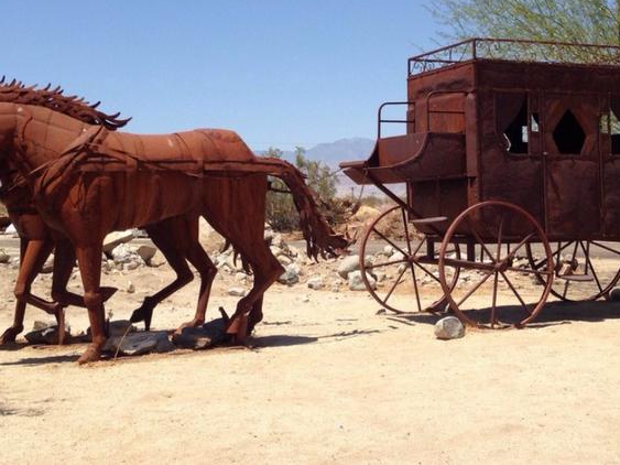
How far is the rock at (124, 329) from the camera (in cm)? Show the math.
Opposite edges: (107, 332), (137, 328)
True size ≈ 33.3 cm
Size in pixels = √((137 − 107)² + (332 − 328)²) = 30 px
Focal length ≈ 890 px
Distance from the camera = focal length × true size / size in pixels = 890 × 33.3 / 30 = 987.9 cm
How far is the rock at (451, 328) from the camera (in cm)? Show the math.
Opposite edges: (433, 328), (465, 328)
True size ≈ 32.1 cm
Size in pixels = 465 − 433 = 32 px
Distance from the camera = focal length × true size / size in pixels = 890 × 32.1 / 32 = 892.8 cm
